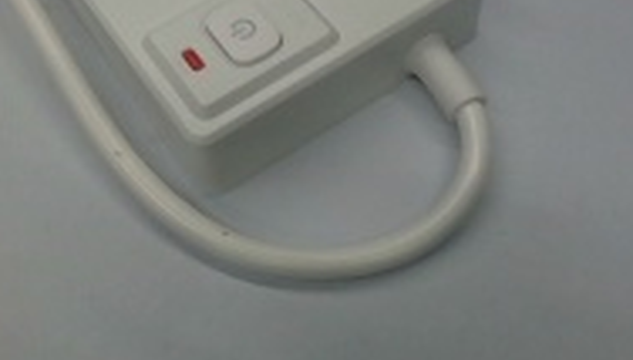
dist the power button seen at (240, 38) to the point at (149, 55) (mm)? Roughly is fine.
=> Around 22 mm
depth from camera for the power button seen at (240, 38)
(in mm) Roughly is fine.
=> Around 167 mm
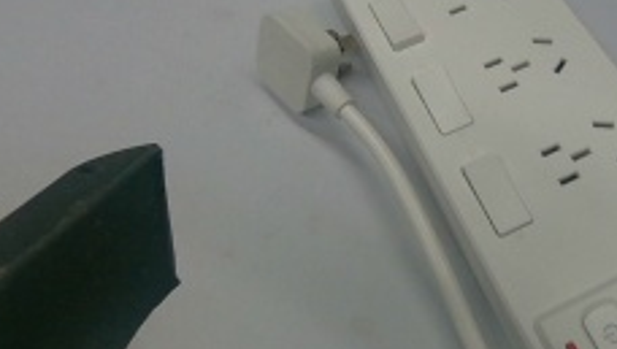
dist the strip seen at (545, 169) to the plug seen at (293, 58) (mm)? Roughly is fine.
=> Around 109 mm
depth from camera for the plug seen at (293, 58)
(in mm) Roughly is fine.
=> Around 241 mm
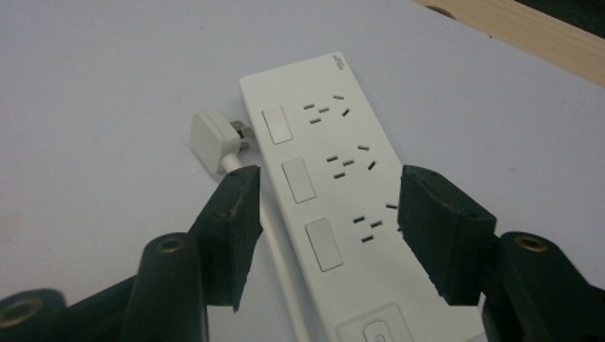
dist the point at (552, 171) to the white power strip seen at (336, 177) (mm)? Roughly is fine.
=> Around 174 mm
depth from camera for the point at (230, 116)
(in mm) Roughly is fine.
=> Around 247 mm
